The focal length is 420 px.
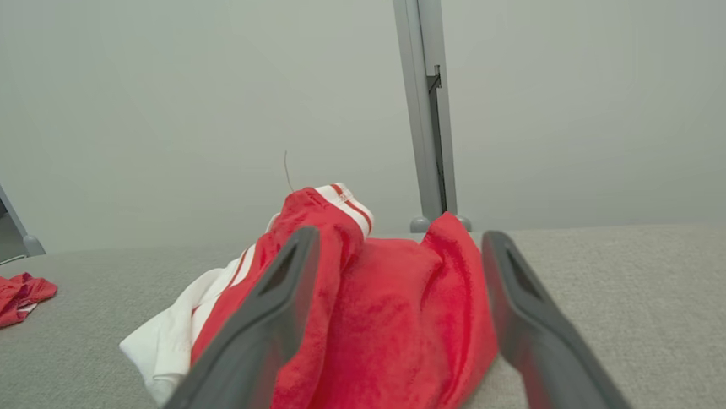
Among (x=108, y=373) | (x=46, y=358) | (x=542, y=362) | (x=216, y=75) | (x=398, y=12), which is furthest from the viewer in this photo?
(x=216, y=75)

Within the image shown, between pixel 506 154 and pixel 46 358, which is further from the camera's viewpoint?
pixel 506 154

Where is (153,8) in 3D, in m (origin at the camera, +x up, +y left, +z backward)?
(0.319, 0.340, -0.706)

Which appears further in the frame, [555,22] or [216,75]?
[216,75]

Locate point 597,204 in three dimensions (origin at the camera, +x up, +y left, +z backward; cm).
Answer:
(0.2, -37.7, -62.9)

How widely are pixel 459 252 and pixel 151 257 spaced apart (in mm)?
391

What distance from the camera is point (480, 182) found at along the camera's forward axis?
673 mm

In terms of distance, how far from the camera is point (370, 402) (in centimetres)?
20.2

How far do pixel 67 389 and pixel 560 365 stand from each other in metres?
0.361

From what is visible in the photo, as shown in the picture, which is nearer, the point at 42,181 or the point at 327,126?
the point at 327,126

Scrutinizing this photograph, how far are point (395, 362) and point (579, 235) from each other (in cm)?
27.0

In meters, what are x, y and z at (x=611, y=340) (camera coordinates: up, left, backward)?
(-0.087, -0.160, -0.247)

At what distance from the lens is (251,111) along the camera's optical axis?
73.5cm

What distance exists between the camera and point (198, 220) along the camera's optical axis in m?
0.873

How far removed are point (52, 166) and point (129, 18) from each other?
1.322 ft

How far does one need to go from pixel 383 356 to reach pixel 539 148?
51.4cm

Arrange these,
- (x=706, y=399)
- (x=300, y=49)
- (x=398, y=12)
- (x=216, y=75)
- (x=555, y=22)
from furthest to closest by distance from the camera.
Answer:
1. (x=216, y=75)
2. (x=300, y=49)
3. (x=398, y=12)
4. (x=555, y=22)
5. (x=706, y=399)

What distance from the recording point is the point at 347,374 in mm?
208

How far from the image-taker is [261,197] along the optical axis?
0.806 m

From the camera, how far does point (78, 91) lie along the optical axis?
0.819m

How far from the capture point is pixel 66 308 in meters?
0.423

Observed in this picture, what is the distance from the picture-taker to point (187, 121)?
30.74 inches

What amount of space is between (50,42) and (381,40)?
0.616 metres
